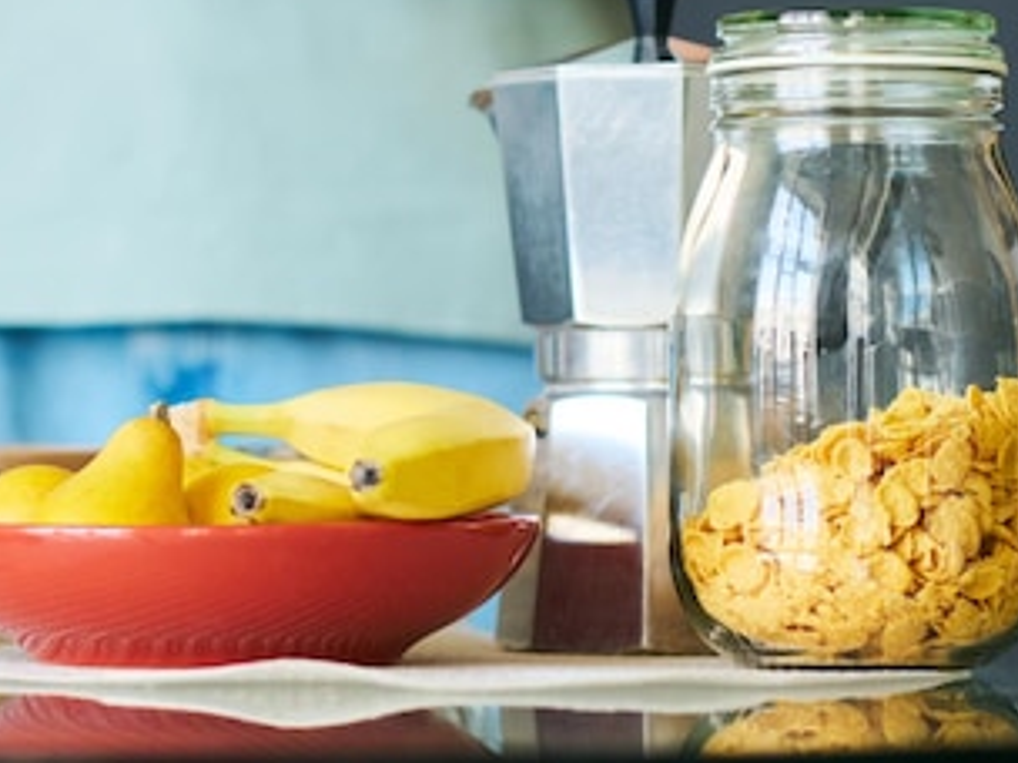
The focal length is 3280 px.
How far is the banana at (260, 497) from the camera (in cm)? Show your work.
Endpoints: (185, 495), (350, 492)
Actual span: about 4.7 cm
Span in pixels = sqrt((350 - 185)^2 + (495 - 492)^2) = 165 px
Depth = focal length * actual span / span in pixels = 3280 * 4.7 / 165 = 93.4 cm
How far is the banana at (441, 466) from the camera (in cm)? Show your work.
Endpoints: (351, 493), (534, 432)
Actual span: about 5.5 cm
Span in pixels = sqrt((534 - 351)^2 + (493 - 432)^2) = 193 px
Depth = focal length * actual span / span in pixels = 3280 * 5.5 / 193 = 93.5 cm
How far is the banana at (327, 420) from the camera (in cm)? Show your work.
Endpoints: (182, 442), (509, 409)
Actual span: about 9.9 cm
Span in pixels = sqrt((509 - 182)^2 + (442 - 409)^2) = 329 px
Depth = focal length * actual span / span in pixels = 3280 * 9.9 / 329 = 98.7 cm
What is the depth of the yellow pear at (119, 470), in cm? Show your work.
Endpoints: (40, 515), (189, 515)
Actual span: about 4.2 cm
Span in pixels = 189 - 40 = 149 px
Depth = focal length * actual span / span in pixels = 3280 * 4.2 / 149 = 92.5 cm
